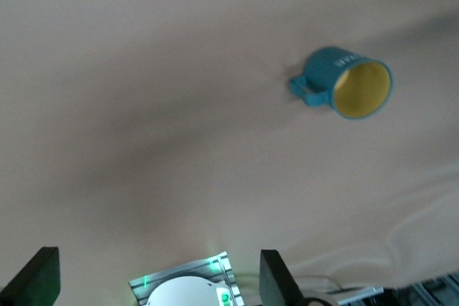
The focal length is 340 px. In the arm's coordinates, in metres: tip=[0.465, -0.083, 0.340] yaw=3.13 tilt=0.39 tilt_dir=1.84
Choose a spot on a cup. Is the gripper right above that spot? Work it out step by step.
Cup: at (332, 81)
Where the gripper would land: (145, 61)
Error right in the image ~ 0.231 m
Error up in the image ~ -0.013 m
Image right, in the arm's axes = (cos(yaw), sin(yaw)) = (cos(3.13), sin(3.13)) = (-1.000, 0.012)
Image up, in the arm's axes = (-sin(yaw), cos(yaw)) = (-0.012, -1.000)
Move = error right * image right + error up * image up = 0.231 * (-1.000, 0.012) + (-0.013) * (-0.012, -1.000) = (-0.231, 0.016) m
Target = tip + move = (0.465, -0.083) + (-0.231, 0.016) = (0.234, -0.067) m
Distance to move = sqrt((-0.231)**2 + 0.016**2) = 0.232 m
Lined up (within 0.02 m)? 0.232 >= 0.02, so no
